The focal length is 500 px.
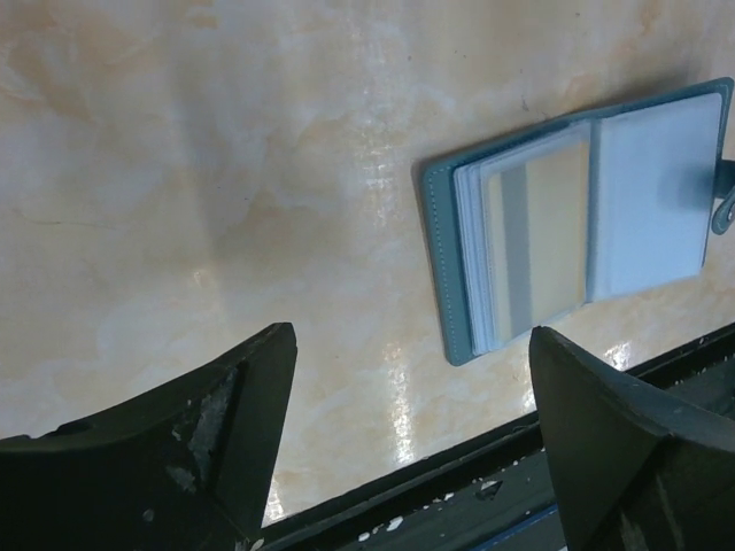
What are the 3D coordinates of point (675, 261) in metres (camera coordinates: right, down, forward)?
(0.161, -0.007, 0.245)

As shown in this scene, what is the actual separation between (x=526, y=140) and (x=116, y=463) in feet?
0.604

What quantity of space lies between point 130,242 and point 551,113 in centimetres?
17.1

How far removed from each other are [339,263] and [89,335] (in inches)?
3.50

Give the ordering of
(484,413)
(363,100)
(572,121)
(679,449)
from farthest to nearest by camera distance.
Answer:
(484,413), (572,121), (363,100), (679,449)

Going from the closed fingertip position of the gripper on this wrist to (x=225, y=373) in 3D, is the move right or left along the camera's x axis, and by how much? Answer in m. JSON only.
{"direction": "left", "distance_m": 0.041}

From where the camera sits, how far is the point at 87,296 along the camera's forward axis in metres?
0.167

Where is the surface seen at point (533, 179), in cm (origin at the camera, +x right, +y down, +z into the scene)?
(6.9, -4.0, 20.1)

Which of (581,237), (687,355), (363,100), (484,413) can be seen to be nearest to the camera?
(363,100)

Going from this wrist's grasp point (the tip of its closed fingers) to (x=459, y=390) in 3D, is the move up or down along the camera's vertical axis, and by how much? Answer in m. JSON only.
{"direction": "down", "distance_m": 0.041}

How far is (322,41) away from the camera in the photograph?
0.529 feet

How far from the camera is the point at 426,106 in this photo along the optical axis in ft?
0.601

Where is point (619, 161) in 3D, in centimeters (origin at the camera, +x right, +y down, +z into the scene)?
(11.4, -5.2, 21.4)

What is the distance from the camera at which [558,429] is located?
0.114m

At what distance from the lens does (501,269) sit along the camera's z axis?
216 mm

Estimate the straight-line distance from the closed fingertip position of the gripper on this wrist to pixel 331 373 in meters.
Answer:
0.078

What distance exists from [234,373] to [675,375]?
34.9 centimetres

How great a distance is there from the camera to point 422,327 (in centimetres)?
22.8

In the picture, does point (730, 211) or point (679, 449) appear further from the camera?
point (730, 211)

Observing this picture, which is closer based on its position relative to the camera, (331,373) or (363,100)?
(363,100)

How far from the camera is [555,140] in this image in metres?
0.199

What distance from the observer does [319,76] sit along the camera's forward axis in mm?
165

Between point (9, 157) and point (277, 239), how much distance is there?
0.079m

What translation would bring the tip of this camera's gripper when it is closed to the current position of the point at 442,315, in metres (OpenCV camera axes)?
(0.022, -0.001, 0.077)

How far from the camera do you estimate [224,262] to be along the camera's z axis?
179mm

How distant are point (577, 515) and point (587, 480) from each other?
13 mm

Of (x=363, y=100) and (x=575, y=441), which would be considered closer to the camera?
(x=575, y=441)
